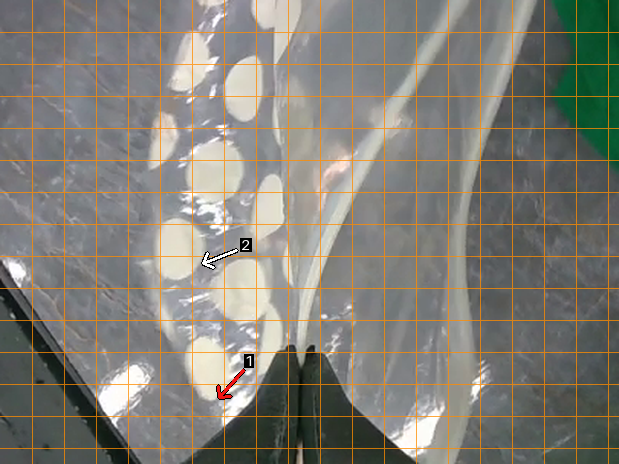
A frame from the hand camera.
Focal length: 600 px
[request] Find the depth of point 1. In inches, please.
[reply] 15.4
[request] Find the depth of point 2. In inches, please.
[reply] 15.4
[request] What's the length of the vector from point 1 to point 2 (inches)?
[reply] 3.5
